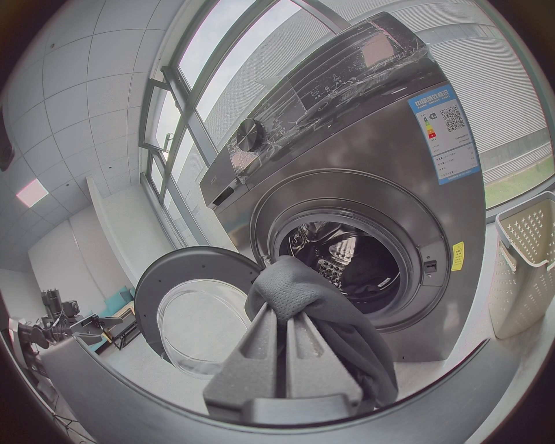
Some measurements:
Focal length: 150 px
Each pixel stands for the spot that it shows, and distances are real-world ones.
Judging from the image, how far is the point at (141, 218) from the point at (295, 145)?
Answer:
420.1 centimetres
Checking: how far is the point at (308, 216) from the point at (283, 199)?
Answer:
6.0 centimetres
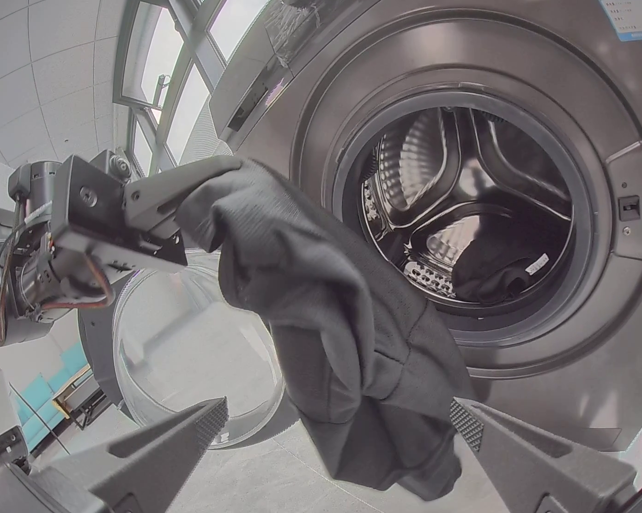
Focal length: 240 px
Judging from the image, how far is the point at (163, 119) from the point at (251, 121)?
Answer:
246.4 centimetres
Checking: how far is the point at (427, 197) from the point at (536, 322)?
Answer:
37.6 centimetres
